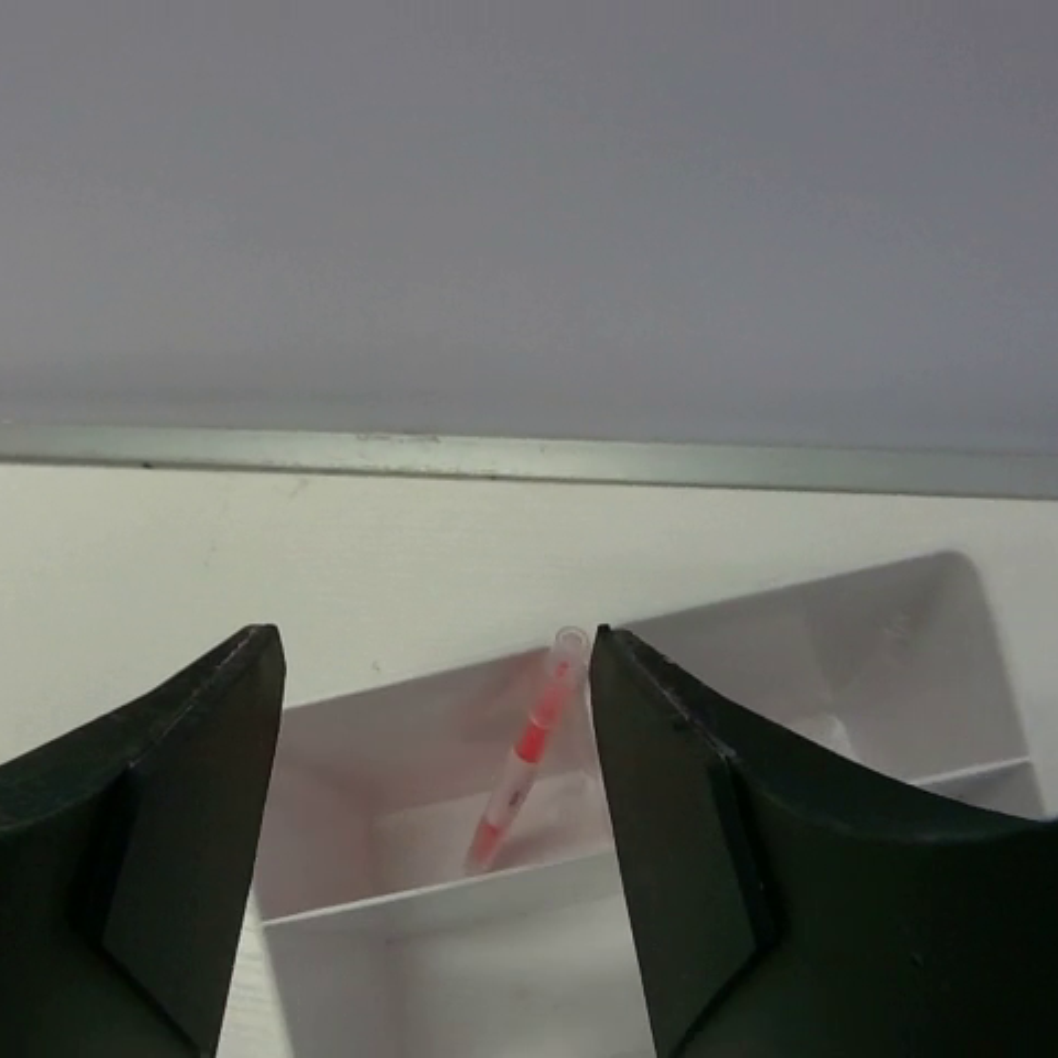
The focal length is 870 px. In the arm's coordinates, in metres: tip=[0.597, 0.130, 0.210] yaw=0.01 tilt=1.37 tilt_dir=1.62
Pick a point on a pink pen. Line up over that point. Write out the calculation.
Pink pen: pixel (563, 673)
Going straight down, the gripper lands at: (510, 789)
Error right in the picture ≈ 0.019 m
Error up in the picture ≈ 0.019 m
Picture right, in the arm's axes = (cos(yaw), sin(yaw)) = (cos(0.01), sin(0.01)) = (1.000, 0.010)
Picture up, in the arm's axes = (-sin(yaw), cos(yaw)) = (-0.010, 1.000)
Move = error right × picture right + error up × picture up = 0.019 × (1.000, 0.010) + 0.019 × (-0.010, 1.000) = (0.019, 0.019) m
Target = tip + move = (0.597, 0.130) + (0.019, 0.019) = (0.616, 0.149) m
Distance to move = √(0.019² + 0.019²) = 0.027 m
Lined up before moving (within 0.02 m)? 0.027 ≥ 0.02, so no
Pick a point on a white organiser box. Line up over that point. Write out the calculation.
White organiser box: pixel (406, 957)
Going straight down, the gripper lands at: (510, 789)
Error right in the picture ≈ -0.044 m
Error up in the picture ≈ -0.040 m
Picture right, in the arm's axes = (cos(yaw), sin(yaw)) = (cos(0.01), sin(0.01)) = (1.000, 0.010)
Picture up, in the arm's axes = (-sin(yaw), cos(yaw)) = (-0.010, 1.000)
Move = error right × picture right + error up × picture up = -0.044 × (1.000, 0.010) + (-0.040) × (-0.010, 1.000) = (-0.044, -0.040) m
Target = tip + move = (0.597, 0.130) + (-0.044, -0.040) = (0.553, 0.090) m
Distance to move = √((-0.044)² + (-0.040)²) = 0.059 m
Lined up before moving (within 0.02 m)? 0.059 ≥ 0.02, so no
